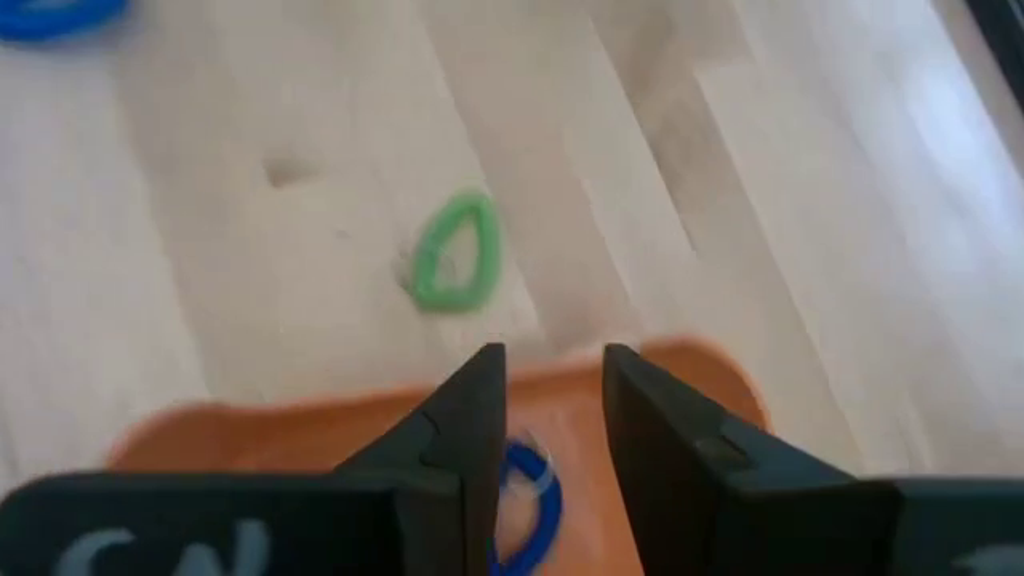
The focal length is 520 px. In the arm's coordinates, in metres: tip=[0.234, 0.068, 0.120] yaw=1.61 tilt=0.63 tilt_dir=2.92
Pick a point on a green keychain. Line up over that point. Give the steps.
Green keychain: pixel (471, 207)
Where the gripper would land: (480, 400)
Error right in the image ~ -0.006 m
Error up in the image ~ 0.090 m
Image right, in the arm's axes = (cos(yaw), sin(yaw)) = (cos(1.61), sin(1.61)) = (-0.039, 0.999)
Image up, in the arm's axes = (-sin(yaw), cos(yaw)) = (-0.999, -0.039)
Move = error right * image right + error up * image up = -0.006 * (-0.039, 0.999) + 0.090 * (-0.999, -0.039) = (-0.090, -0.010) m
Target = tip + move = (0.234, 0.068) + (-0.090, -0.010) = (0.144, 0.058) m
Distance to move = sqrt((-0.090)**2 + (-0.010)**2) = 0.091 m
Lined up to begin with (within 0.02 m)? 0.091 >= 0.02, so no
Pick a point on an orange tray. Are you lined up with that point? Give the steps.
Orange tray: pixel (208, 437)
Where the gripper would land: (480, 400)
Error right in the image ~ -0.095 m
Error up in the image ~ -0.014 m
Image right, in the arm's axes = (cos(yaw), sin(yaw)) = (cos(1.61), sin(1.61)) = (-0.039, 0.999)
Image up, in the arm's axes = (-sin(yaw), cos(yaw)) = (-0.999, -0.039)
Move = error right * image right + error up * image up = -0.095 * (-0.039, 0.999) + (-0.014) * (-0.999, -0.039) = (0.018, -0.094) m
Target = tip + move = (0.234, 0.068) + (0.018, -0.094) = (0.252, -0.026) m
Distance to move = sqrt(0.018**2 + (-0.094)**2) = 0.096 m
Lined up (within 0.02 m)? 0.096 >= 0.02, so no
